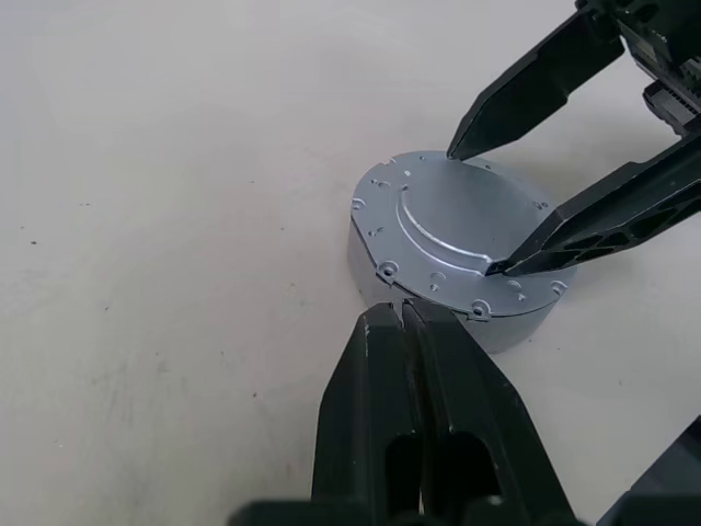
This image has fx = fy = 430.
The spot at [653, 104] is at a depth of 15.0 cm.
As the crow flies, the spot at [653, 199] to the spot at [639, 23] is 6.4 cm.
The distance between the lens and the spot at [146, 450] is 12.1 cm.
